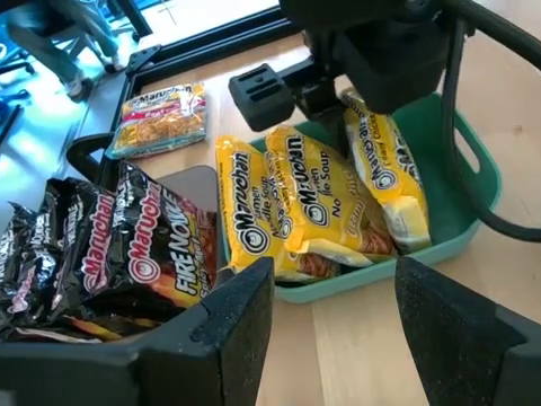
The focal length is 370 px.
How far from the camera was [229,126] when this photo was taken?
1.618 feet

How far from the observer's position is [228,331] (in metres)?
0.064

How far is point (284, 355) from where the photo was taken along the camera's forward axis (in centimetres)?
30.0

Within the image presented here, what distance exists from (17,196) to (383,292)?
2.533 meters

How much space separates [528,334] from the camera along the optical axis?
2.28 inches

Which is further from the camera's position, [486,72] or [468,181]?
[486,72]

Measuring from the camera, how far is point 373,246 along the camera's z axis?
267 millimetres

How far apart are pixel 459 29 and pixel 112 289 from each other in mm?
265

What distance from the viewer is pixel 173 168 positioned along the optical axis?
18.90 inches

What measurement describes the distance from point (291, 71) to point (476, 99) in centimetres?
24.6

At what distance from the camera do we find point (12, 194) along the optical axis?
229.7cm

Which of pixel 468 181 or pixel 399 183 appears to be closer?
pixel 399 183

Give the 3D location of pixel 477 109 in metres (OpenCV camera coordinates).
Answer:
(0.222, -0.100, 0.374)

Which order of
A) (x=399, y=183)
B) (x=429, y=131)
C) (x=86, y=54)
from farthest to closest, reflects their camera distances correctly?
(x=86, y=54)
(x=429, y=131)
(x=399, y=183)

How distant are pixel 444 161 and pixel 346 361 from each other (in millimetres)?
205

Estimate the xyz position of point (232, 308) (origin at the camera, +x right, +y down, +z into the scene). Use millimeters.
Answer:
(-7, 21, 72)

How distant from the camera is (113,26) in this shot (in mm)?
2783

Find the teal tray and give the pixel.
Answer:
[466,169]
